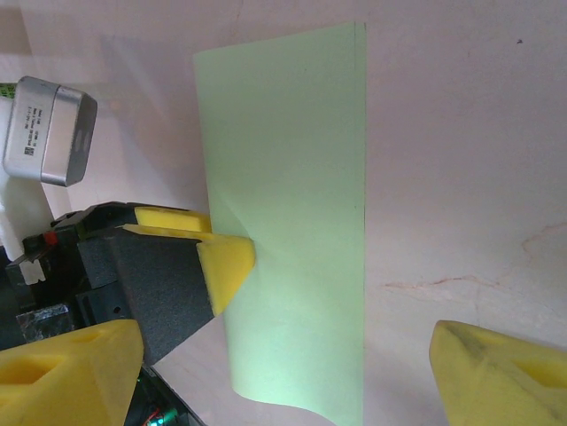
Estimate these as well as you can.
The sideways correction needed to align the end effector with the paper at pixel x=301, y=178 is 0.3 inches to the right.
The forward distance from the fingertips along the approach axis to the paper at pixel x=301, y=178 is 3.4 inches.
